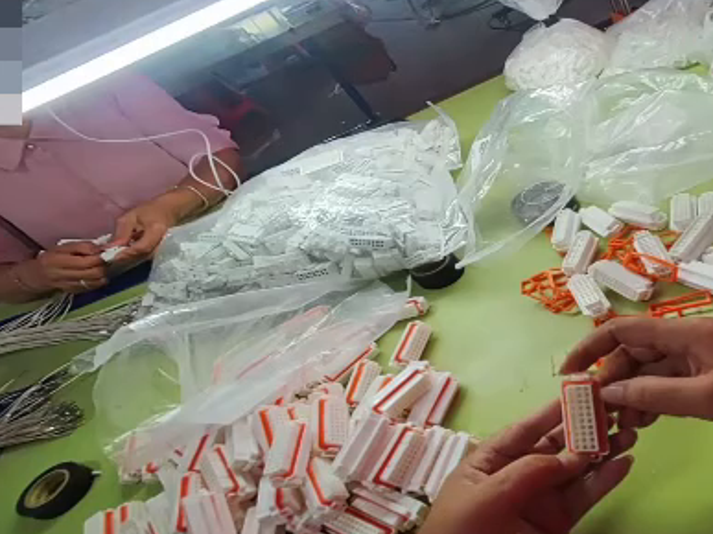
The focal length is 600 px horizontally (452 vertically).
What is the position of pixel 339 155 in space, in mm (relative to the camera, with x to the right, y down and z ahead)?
(-13, -151, 649)

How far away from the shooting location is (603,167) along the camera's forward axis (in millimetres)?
447

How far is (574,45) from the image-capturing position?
2.391 ft

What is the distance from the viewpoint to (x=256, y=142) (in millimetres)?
3868

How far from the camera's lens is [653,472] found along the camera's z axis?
0.313m

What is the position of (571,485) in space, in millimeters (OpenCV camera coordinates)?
(111, 154, 297)

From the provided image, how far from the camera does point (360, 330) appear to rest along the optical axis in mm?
542

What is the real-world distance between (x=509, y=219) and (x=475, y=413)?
255 millimetres

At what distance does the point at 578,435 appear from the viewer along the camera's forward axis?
0.281m

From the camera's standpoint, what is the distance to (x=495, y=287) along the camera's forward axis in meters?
0.521

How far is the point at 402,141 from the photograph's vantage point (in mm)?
701

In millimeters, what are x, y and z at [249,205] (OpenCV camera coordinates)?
(-100, -82, 662)

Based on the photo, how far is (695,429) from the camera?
0.318 meters

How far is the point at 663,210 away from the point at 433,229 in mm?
209
